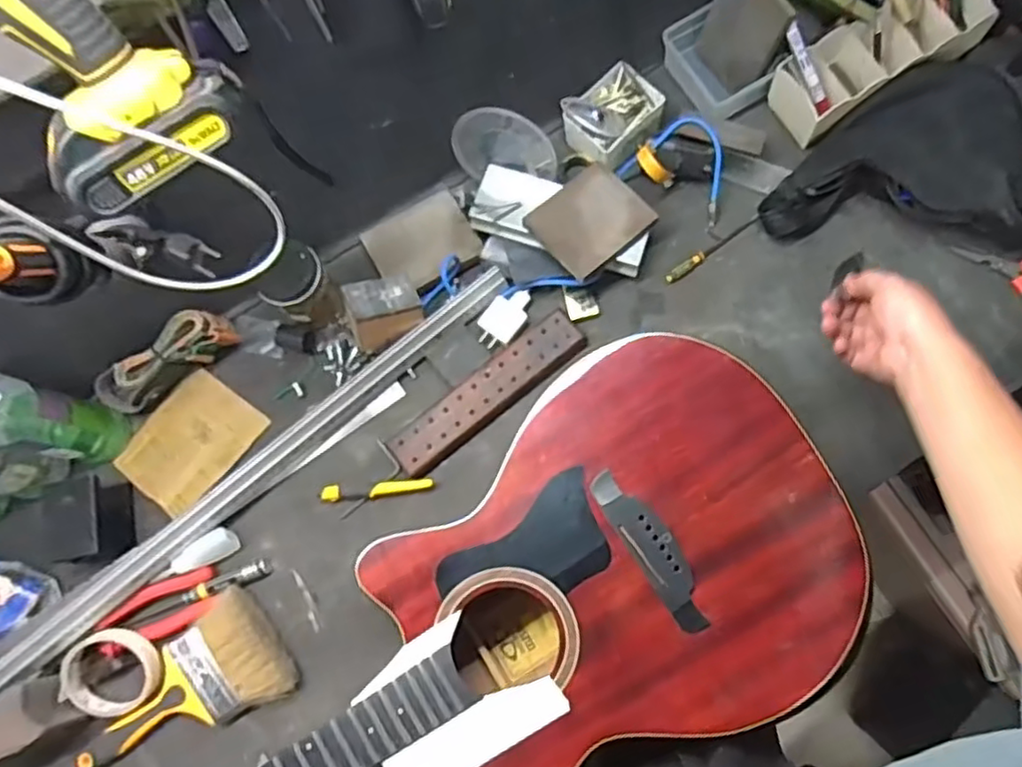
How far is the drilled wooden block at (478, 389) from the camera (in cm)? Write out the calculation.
Endpoints: (397, 465), (573, 324)
Physical size ~ 25.2 cm
Size in the image = sqrt((573 - 397)**2 + (465 - 324)**2) = 226 px
Focal length ~ 650 px
Distance from the camera = focal length * physical size / size in the image = 650 * 25.2 / 226 = 72.5 cm
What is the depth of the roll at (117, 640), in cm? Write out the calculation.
Endpoints: (58, 674), (163, 673)
Physical size ~ 10.7 cm
Size in the image = sqrt((163 - 58)**2 + (674 - 673)**2) = 105 px
Distance from the camera = focal length * physical size / size in the image = 650 * 10.7 / 105 = 66.2 cm
